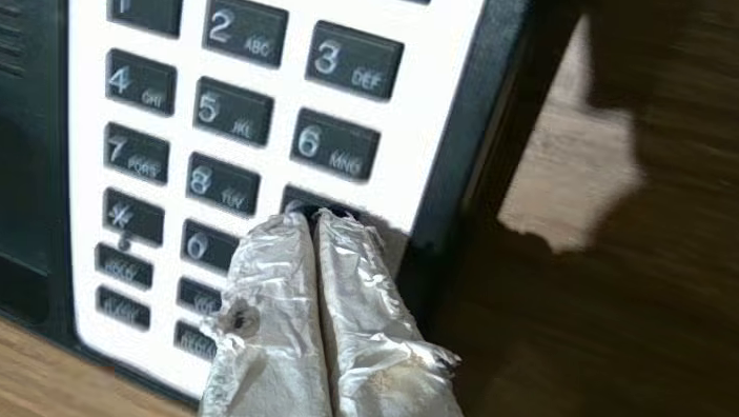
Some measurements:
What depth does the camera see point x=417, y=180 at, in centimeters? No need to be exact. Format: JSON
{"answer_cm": 12}
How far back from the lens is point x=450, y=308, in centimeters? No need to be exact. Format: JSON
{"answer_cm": 17}
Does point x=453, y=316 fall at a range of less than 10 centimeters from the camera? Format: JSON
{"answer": false}
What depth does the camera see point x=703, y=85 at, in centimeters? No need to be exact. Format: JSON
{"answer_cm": 14}
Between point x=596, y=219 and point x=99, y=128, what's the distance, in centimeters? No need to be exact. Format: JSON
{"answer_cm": 10}
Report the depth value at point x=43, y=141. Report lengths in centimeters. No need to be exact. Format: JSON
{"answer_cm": 13}
